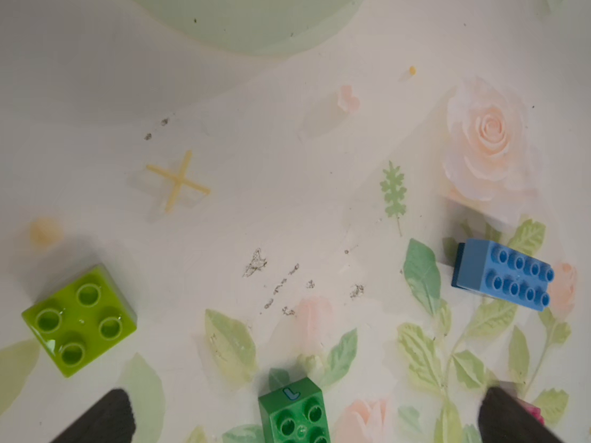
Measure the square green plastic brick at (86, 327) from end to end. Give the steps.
Real size: about 3.1 cm
Edges: (60, 288), (103, 352)
Apparent size = sqrt((103 - 60)^2 + (352 - 288)^2) = 77 px
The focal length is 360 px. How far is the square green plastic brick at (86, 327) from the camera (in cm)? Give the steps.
Depth = focal length * real size / apparent size = 360 * 3.1 / 77 = 14.5 cm
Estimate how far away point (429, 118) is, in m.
0.268
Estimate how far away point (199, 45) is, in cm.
20.0
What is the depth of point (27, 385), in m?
0.160
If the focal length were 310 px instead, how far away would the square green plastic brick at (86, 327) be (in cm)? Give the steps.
Depth = focal length * real size / apparent size = 310 * 3.1 / 77 = 12.5 cm
